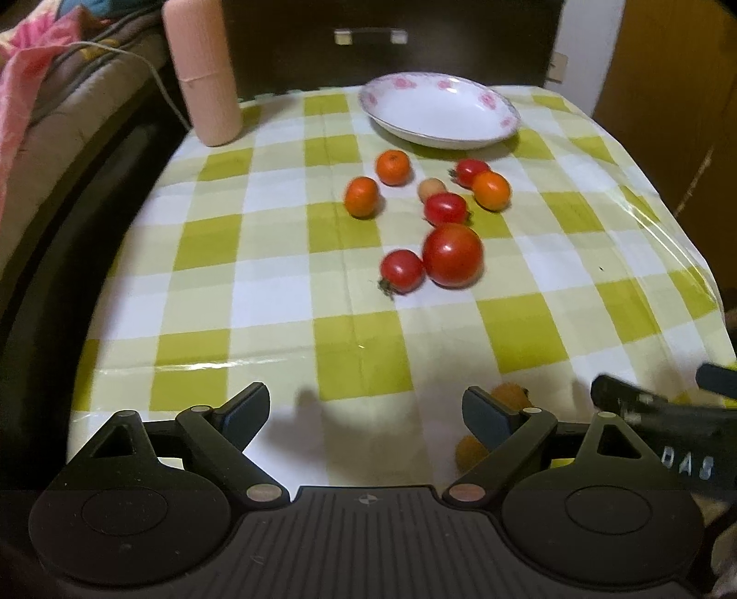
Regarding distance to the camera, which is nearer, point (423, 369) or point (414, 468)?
point (414, 468)

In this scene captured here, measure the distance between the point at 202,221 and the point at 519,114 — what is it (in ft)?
1.351

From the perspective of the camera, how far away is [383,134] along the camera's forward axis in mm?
348

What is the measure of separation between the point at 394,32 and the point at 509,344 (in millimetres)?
407

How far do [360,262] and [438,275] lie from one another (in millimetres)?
60

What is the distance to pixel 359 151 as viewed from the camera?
0.330 metres

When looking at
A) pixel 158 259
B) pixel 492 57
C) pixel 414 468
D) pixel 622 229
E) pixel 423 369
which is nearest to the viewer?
pixel 414 468

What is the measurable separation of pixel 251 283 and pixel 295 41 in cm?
36.0

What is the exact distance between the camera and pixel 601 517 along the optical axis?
1.75 inches

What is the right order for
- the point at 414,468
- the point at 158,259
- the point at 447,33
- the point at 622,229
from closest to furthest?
the point at 414,468, the point at 158,259, the point at 622,229, the point at 447,33

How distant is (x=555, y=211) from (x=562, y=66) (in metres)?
0.806

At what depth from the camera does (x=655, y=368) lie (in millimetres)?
201

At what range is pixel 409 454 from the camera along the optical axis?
0.180 metres

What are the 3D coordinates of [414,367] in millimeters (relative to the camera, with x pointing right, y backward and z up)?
(29, -209, -33)

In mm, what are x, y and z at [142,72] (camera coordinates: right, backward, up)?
(-282, -283, 302)

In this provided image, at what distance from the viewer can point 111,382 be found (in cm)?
19.0

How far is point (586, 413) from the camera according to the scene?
0.619ft

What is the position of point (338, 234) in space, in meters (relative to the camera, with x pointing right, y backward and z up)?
(-0.023, -0.267, 0.062)

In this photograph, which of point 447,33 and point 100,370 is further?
point 447,33

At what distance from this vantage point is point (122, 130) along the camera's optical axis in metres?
0.281

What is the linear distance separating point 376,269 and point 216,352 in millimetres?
125

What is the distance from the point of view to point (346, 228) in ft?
0.887
